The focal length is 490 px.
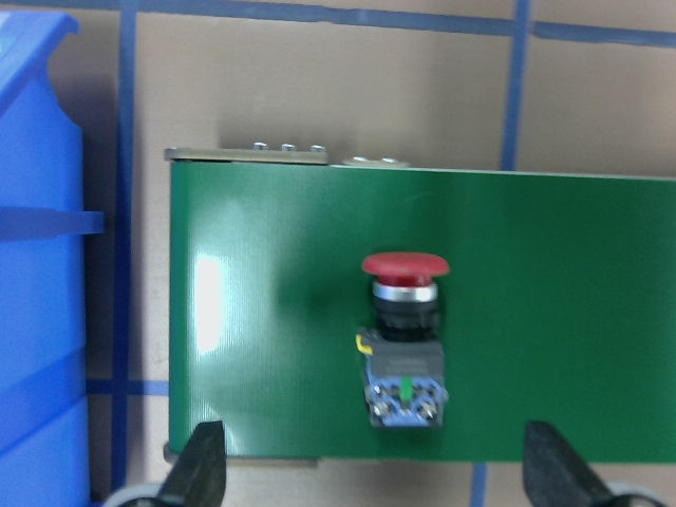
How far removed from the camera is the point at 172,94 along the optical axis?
0.988ft

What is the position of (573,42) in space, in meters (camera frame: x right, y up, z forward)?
(0.145, 0.133, 0.304)

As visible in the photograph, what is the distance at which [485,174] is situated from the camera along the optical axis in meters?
0.244

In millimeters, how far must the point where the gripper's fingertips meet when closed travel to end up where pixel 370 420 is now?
86

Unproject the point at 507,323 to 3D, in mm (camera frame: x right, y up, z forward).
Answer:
(86, -35, 253)

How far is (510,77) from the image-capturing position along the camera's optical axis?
0.305 m

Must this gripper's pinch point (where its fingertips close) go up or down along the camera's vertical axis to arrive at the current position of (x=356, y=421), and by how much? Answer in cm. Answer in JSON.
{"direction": "down", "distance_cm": 2.9}

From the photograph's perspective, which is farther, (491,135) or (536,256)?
(491,135)

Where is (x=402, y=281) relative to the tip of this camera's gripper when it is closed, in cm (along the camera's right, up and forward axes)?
(1.8, 4.5, 7.8)

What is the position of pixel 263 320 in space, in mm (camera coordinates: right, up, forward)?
(-39, -33, 248)

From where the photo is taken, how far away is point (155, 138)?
30.4 centimetres

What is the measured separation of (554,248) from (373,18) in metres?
0.175

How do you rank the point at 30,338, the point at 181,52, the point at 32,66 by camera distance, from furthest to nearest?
the point at 181,52, the point at 30,338, the point at 32,66

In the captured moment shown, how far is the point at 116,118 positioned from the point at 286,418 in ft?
0.680

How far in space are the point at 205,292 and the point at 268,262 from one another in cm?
3.5

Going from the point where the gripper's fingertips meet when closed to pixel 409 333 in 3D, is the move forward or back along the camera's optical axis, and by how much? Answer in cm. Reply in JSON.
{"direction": "forward", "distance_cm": 7.6}

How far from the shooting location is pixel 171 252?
0.802ft

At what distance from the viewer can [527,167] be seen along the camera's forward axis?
1.019ft

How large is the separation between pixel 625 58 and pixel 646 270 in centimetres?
14.3

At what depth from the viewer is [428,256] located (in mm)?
245

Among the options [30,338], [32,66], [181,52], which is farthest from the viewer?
[181,52]

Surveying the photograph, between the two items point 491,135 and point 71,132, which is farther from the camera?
point 491,135

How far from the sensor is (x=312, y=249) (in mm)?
246

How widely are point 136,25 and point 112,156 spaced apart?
0.264ft

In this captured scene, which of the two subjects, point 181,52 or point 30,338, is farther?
point 181,52

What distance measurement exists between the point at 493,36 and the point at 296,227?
0.585 ft

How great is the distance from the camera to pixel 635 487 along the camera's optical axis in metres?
0.333
